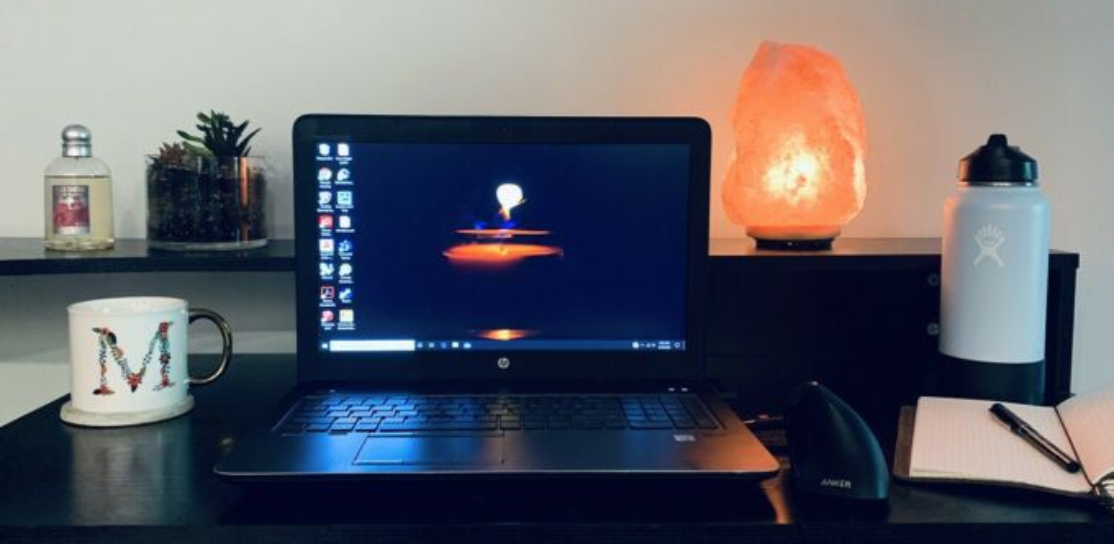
<question>Find the true width of the coffee mug at (135,359).</question>
<answer>Just about 0.4 ft.</answer>
<question>I'm curious how wide the himalayan salt lamp at (795,149) is.</question>
<answer>Close to 0.4 ft.</answer>
<question>is the water bottle at (995,276) over 0.1 ft wide
Answer yes or no.</question>
<answer>yes</answer>
<question>Grasp planning: width of the laptop at (500,302)?</question>
<answer>Around 1.2 ft, I'd say.</answer>
<question>Before I go further, how long is the water bottle at (995,276)?</question>
<answer>Best guess, 0.7 ft.</answer>
<question>So how far away from us is the coffee mug at (135,359) in this picture?</question>
<answer>It's 4.0 ft away.</answer>
<question>How long is the laptop keyboard at (493,413) please?</question>
<answer>Approximately 1.2 ft.</answer>
